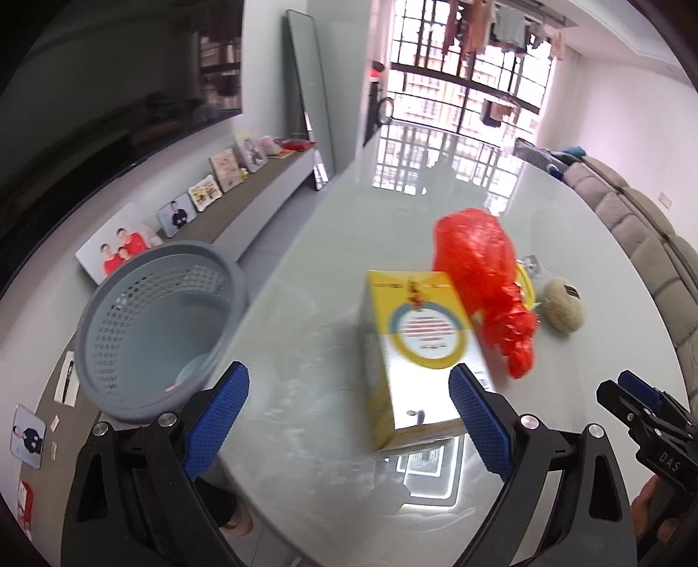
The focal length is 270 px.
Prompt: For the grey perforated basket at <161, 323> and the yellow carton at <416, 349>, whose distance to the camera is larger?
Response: The grey perforated basket is further.

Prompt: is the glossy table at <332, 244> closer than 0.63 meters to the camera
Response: Yep.

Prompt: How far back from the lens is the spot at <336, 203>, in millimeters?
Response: The spot at <336, 203> sits about 394 millimeters away.

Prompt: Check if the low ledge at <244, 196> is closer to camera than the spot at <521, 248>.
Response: Nope.

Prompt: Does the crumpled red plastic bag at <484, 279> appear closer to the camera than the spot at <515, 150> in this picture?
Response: Yep.

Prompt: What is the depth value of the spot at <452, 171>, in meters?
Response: About 0.568 meters.

